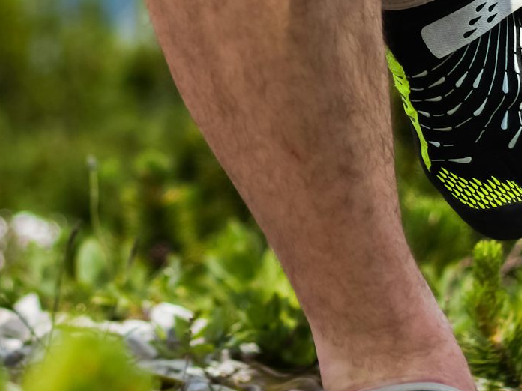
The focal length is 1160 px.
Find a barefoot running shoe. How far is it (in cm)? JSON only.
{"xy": [490, 98], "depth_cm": 65.0}
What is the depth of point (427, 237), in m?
0.988
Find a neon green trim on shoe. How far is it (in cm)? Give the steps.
Pixel: (409, 106)
Edges: (390, 52), (432, 168)
Apparent size = √((432 - 390)² + (168 - 52)²) = 123 px
Actual size ≈ 7.2 cm
Distance from the camera = focal length × actual size / apparent size = 1160 × 7.2 / 123 = 67.9 cm
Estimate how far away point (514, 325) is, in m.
0.708
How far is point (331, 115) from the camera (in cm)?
51.0
